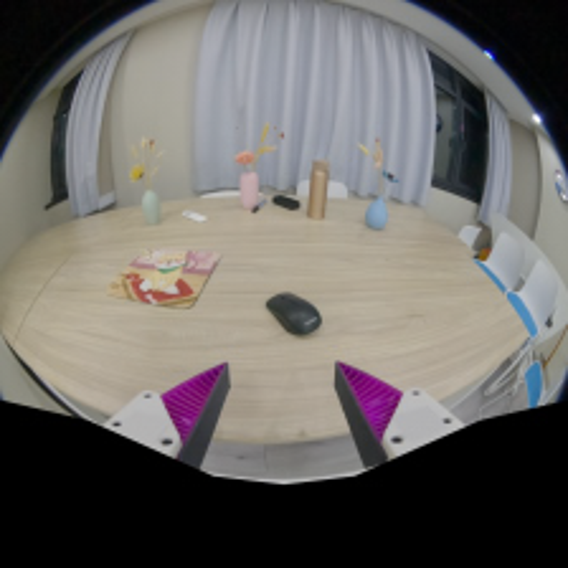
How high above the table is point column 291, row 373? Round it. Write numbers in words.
Zero centimetres
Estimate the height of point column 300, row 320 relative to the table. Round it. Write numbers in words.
Three centimetres
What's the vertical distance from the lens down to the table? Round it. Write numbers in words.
Twenty-nine centimetres
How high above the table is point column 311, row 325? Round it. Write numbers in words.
Two centimetres
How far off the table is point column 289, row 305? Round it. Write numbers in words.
Three centimetres
